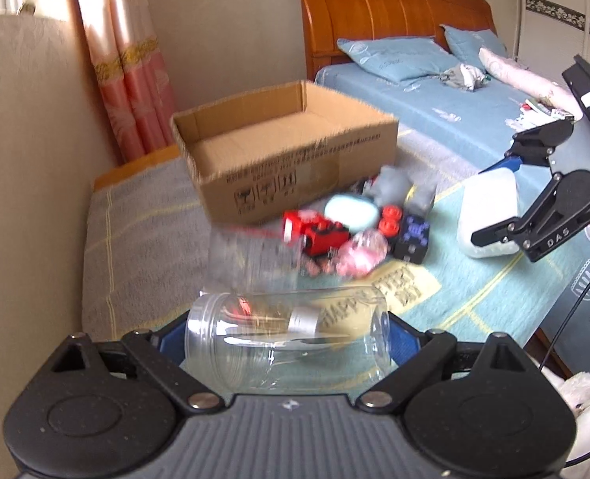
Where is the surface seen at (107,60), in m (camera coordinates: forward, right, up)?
(0.490, -0.439, 0.428)

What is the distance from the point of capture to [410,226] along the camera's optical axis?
26.5cm

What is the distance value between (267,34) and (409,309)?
146.3cm

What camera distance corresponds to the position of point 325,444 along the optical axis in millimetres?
46

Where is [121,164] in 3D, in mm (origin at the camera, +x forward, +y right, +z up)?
(717, -496, 217)

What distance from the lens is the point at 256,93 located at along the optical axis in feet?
1.50

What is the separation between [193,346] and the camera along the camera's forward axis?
0.12 meters

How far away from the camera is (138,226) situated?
0.33m

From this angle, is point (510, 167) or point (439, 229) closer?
point (510, 167)

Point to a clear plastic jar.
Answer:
[286,358]

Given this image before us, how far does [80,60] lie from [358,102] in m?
0.66

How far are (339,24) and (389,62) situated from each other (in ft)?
1.11

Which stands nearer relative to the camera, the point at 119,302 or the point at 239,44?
the point at 119,302

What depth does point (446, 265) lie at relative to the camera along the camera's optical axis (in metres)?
0.26

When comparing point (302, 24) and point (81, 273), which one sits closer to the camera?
point (81, 273)

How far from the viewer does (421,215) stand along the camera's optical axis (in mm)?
275

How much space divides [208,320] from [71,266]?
11.18 inches

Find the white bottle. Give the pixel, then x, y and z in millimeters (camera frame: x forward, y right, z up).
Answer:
[483, 224], at (223, 167, 14)

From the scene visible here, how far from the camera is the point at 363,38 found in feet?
3.94
